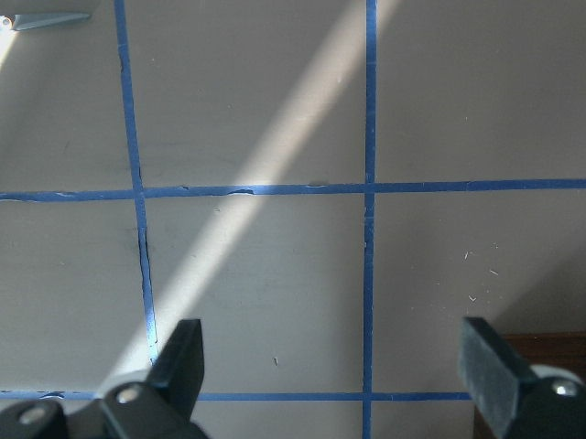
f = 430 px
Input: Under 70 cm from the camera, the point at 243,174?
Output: yes
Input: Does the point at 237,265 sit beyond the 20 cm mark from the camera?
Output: yes
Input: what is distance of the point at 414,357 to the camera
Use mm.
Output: 463 mm
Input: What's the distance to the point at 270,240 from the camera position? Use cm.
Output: 44.3 cm
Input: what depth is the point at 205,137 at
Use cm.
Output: 42.4 cm
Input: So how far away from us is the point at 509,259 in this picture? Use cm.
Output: 43.8 cm
